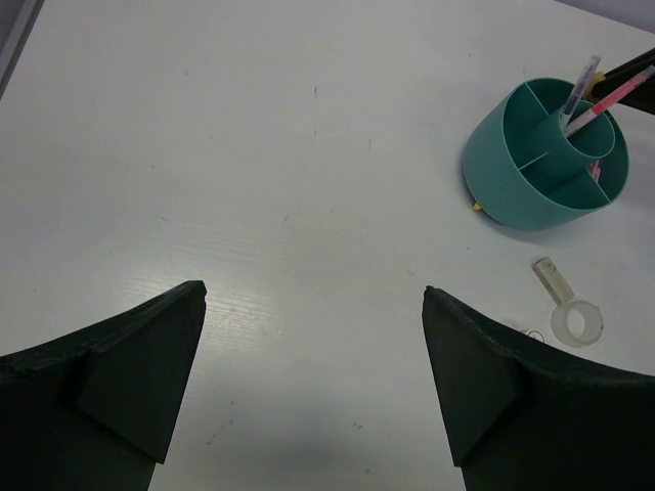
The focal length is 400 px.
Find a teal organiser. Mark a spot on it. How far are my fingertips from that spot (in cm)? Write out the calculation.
Where the fingertips would meet: at (311, 294), depth ≈ 14.9 cm
Teal organiser: at (510, 173), depth ≈ 38.3 cm
Ahead = object depth − fingertip depth = 38.3 − 14.9 = 23.4 cm
Right of the fingertips ≈ 18.1 cm
Down from the fingertips ≈ -8.9 cm
Distance = √(ahead² + right² + down²) = √(23.4² + 18.1² + (-8.9)²) = 30.9 cm
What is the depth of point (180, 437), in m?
0.341
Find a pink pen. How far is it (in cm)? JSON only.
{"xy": [590, 115], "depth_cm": 38.2}
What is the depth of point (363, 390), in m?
0.384
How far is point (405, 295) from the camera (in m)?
0.418
